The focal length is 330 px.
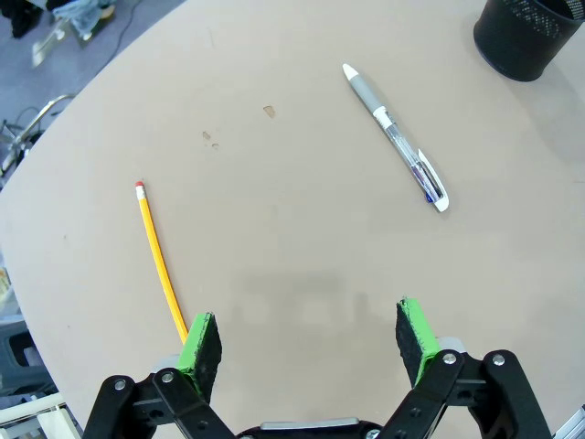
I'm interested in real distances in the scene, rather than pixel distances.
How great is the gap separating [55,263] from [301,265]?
266 mm

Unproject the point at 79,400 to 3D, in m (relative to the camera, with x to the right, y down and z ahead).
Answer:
(-0.239, 0.179, 0.273)

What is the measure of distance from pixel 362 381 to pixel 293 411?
61 mm

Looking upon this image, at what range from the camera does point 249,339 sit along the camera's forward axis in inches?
9.90

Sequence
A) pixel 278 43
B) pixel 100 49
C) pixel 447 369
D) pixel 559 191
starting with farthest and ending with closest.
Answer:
pixel 100 49 → pixel 278 43 → pixel 559 191 → pixel 447 369

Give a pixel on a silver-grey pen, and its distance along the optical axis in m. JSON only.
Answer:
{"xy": [395, 137], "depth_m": 0.241}

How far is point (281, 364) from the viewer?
24.6 centimetres

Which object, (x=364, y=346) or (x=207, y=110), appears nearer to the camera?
(x=364, y=346)

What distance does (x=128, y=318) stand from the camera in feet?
0.881

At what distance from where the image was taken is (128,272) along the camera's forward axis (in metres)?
0.272

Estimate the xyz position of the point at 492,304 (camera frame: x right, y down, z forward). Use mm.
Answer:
(152, 53, 226)

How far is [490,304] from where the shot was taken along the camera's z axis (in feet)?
0.741

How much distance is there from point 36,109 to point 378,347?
2.030 meters

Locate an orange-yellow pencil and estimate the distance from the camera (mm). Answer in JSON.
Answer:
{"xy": [160, 264], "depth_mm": 262}

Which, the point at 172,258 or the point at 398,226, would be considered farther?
the point at 172,258

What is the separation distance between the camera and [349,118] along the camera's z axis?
25.4 centimetres

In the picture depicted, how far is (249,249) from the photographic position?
0.257 meters

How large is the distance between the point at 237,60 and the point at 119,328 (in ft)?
0.895

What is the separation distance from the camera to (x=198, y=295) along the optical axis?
10.25 inches
